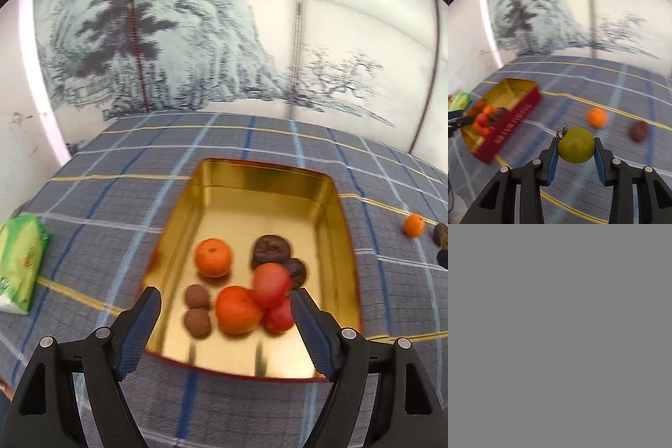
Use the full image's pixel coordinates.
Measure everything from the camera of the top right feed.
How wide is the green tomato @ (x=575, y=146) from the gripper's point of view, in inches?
It measures about 1.3 in.

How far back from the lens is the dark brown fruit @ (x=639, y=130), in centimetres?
Around 17.6 cm.

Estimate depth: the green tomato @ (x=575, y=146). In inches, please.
Estimated at 3.8 in.

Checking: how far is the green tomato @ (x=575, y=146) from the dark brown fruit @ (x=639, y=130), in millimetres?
Around 141 mm.

